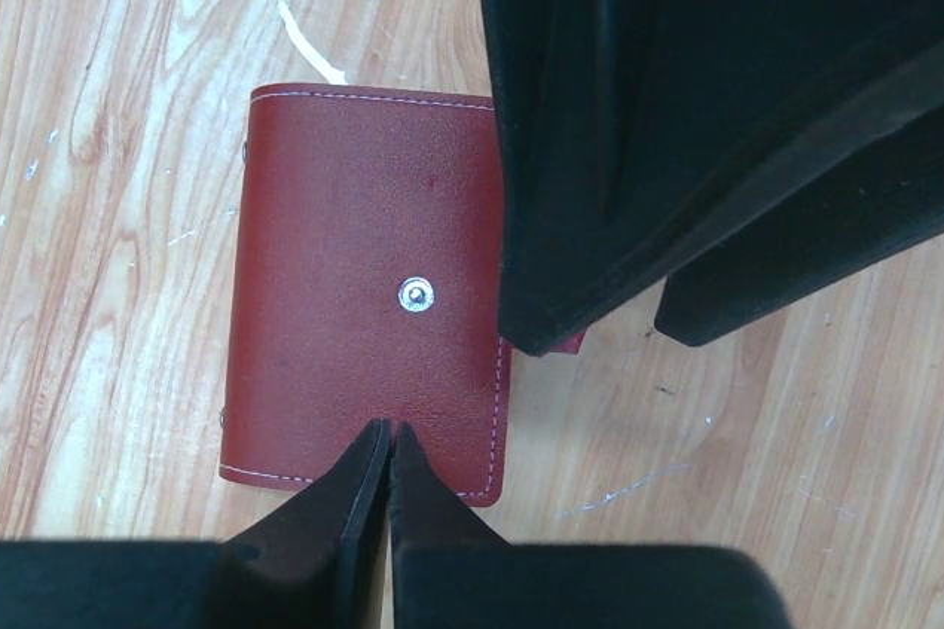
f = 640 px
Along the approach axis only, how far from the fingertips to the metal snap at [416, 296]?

3.5cm

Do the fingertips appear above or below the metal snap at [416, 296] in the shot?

below

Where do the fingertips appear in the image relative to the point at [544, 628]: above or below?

above

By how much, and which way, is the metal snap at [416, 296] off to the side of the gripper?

right 0.7cm

